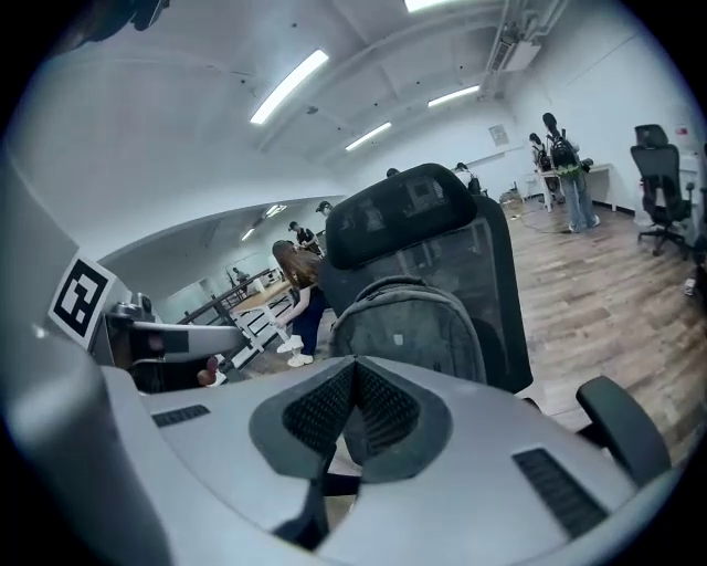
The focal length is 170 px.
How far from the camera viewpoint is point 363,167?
4.904m

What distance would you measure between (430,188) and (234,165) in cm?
395.0

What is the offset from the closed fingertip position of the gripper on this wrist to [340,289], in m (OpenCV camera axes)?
(-0.036, -0.025, 0.388)

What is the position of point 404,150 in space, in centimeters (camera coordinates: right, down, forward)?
(147.5, -382.9, 413.9)

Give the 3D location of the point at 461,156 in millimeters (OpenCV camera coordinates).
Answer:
(2941, -3422, 3548)

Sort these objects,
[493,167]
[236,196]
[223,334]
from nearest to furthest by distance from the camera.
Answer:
[223,334] → [236,196] → [493,167]

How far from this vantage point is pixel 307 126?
2981 mm

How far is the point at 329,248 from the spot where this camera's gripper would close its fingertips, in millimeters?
339

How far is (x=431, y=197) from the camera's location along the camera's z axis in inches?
13.51

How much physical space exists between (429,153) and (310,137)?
3271 mm

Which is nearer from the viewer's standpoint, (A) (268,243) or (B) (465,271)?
(B) (465,271)

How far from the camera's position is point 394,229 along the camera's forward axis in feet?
1.295

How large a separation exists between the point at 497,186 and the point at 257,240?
9334mm

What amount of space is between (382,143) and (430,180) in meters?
5.631

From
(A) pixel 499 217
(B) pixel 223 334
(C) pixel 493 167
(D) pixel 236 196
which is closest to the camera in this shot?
(B) pixel 223 334

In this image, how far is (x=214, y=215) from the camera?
2249mm

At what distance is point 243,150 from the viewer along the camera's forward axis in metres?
2.644

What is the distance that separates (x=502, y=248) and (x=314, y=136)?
193.19 inches

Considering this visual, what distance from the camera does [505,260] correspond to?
33.4 centimetres

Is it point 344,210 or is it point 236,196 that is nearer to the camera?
point 344,210

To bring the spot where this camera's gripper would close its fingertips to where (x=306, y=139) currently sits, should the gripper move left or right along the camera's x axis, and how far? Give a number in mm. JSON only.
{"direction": "left", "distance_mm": 1236}

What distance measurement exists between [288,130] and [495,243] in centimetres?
453.4

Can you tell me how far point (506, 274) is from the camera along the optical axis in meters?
0.332

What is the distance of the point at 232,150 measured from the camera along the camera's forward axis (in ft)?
7.990

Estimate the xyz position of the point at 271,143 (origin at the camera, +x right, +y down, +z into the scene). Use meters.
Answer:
(-1.927, -3.134, 2.960)

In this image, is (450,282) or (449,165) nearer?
(450,282)

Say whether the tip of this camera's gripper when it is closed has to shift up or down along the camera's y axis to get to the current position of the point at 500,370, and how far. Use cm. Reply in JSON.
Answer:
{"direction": "down", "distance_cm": 18.9}
